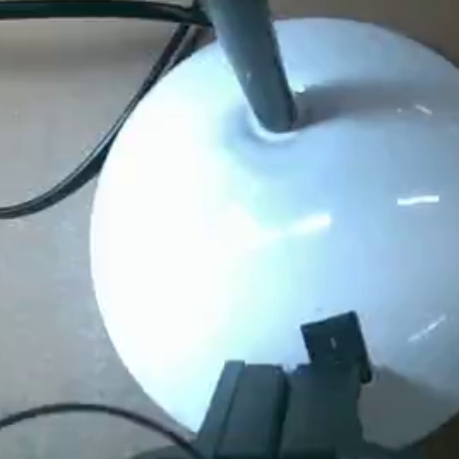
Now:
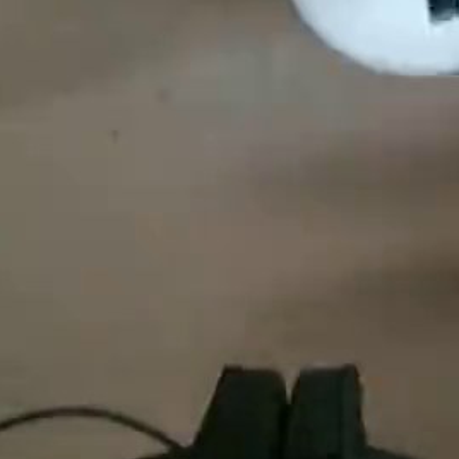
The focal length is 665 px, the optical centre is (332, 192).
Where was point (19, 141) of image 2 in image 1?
out of view
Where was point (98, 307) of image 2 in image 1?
out of view
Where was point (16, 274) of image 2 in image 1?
out of view
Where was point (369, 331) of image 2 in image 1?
out of view
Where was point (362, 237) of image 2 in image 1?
out of view
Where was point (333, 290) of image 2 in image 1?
out of view
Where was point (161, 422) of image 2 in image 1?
out of view
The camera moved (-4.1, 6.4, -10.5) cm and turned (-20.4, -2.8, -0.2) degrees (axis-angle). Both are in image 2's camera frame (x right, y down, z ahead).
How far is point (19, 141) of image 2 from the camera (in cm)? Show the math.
Match in image 1: out of view, so can't triangulate
Estimated depth ≈ 35.1 cm
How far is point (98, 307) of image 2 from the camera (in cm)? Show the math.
Match in image 1: out of view, so can't triangulate
Estimated depth ≈ 36.3 cm
